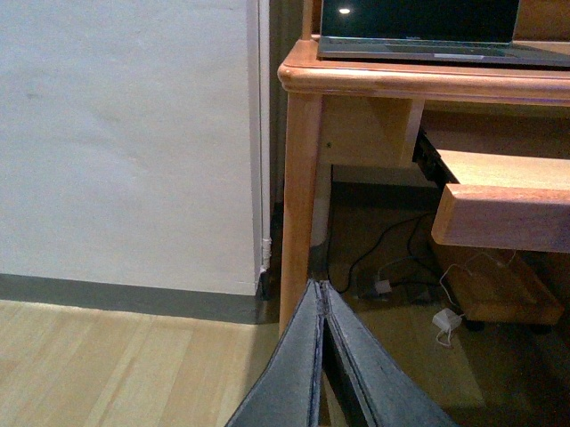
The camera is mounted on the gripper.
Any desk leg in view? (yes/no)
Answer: yes
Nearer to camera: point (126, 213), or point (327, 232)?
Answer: point (126, 213)
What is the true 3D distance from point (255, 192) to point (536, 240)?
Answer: 24.3 inches
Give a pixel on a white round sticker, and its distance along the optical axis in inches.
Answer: white round sticker not visible
